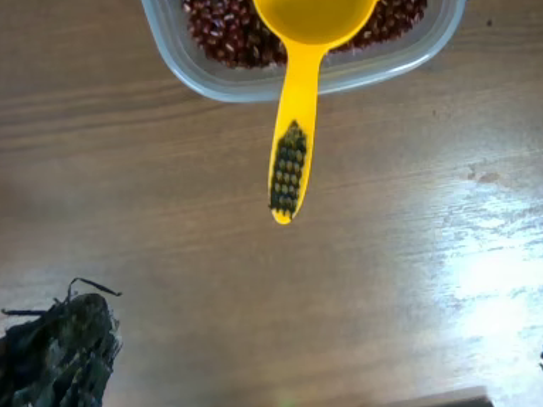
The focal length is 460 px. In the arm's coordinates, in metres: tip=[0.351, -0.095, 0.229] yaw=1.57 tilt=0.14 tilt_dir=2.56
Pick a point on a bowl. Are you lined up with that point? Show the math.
Bowl: pixel (357, 68)
Spot straight below the gripper: (315, 130)
Gap right in the image ≈ 0.023 m
Gap up in the image ≈ 0.029 m
Image right, in the arm's axes = (cos(yaw), sin(yaw)) = (cos(1.57), sin(1.57)) = (0.001, 1.000)
Image up, in the arm's axes = (-sin(yaw), cos(yaw)) = (-1.000, 0.001)
Move = gap right × image right + gap up × image up = 0.023 × (0.001, 1.000) + 0.029 × (-1.000, 0.001) = (-0.029, 0.023) m
Target = tip + move = (0.351, -0.095) + (-0.029, 0.023) = (0.322, -0.072) m
Distance to move = √((-0.029)² + 0.023²) = 0.037 m
Lined up (within 0.02 m)? 0.037 ≥ 0.02, so no
